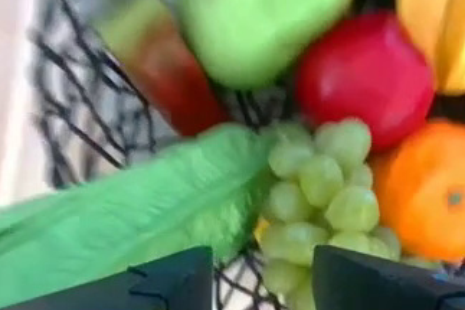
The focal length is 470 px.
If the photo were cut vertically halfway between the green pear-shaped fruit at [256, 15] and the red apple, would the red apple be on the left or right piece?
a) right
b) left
a
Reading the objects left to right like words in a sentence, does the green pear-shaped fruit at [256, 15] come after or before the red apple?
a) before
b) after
a
